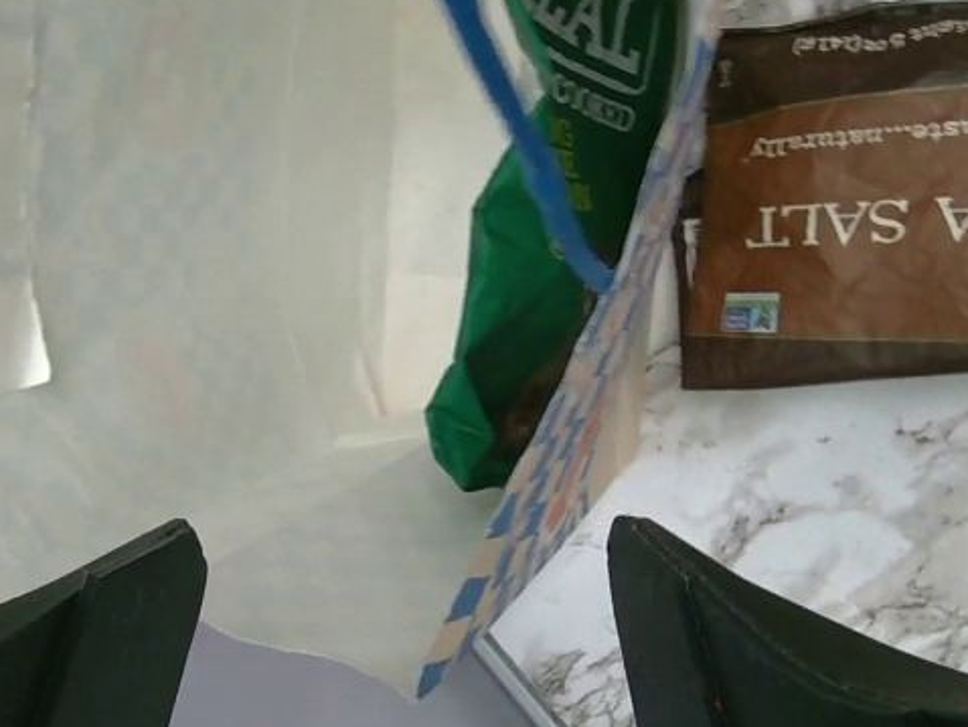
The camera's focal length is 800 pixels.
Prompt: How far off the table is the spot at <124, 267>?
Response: 172 millimeters

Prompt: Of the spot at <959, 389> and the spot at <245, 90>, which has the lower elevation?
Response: the spot at <959, 389>

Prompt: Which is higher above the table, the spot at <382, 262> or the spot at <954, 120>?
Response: the spot at <954, 120>

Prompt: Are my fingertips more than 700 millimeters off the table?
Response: no

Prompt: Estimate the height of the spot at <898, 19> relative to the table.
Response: 22 millimeters

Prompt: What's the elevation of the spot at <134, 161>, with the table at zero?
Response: 161 millimeters

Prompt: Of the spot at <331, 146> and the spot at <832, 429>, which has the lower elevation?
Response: the spot at <832, 429>

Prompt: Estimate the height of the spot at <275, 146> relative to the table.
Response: 87 millimeters

